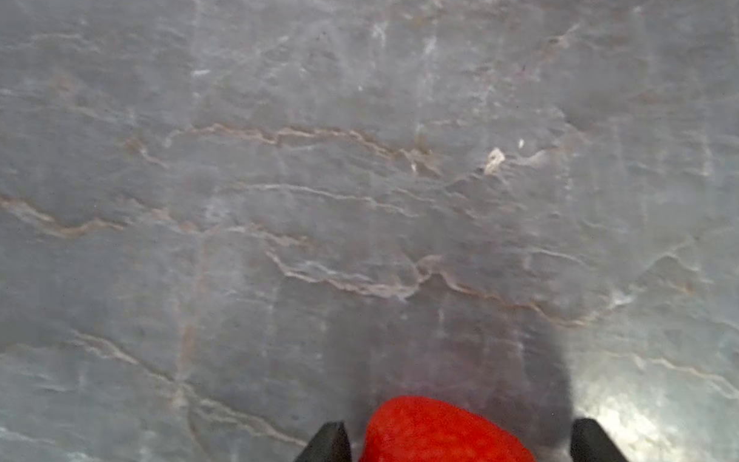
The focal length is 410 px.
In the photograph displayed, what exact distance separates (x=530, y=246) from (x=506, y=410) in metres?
0.039

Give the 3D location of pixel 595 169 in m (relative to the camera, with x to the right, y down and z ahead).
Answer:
(0.054, -0.014, 0.088)

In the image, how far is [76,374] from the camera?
0.398ft

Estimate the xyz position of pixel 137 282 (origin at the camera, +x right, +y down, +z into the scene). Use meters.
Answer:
(-0.055, 0.012, 0.115)

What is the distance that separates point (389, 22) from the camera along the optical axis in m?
0.094

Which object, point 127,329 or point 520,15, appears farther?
point 127,329

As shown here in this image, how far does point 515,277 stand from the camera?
0.095m

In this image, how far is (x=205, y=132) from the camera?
0.107 meters

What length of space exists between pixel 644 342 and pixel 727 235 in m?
0.031

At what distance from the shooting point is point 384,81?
0.316ft

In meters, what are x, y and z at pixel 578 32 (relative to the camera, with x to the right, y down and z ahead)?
(0.048, -0.043, 0.086)

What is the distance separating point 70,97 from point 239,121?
4.1 centimetres

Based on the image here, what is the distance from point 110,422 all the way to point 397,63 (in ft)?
0.367

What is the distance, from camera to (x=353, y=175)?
0.100 m

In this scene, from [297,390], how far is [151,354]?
38 mm

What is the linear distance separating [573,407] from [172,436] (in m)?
0.102

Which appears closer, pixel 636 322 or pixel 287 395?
pixel 636 322

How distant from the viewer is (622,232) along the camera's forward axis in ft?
0.290

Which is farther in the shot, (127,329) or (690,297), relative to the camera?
(127,329)

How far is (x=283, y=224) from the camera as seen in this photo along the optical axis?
0.105 m

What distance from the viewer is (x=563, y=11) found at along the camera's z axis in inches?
3.38
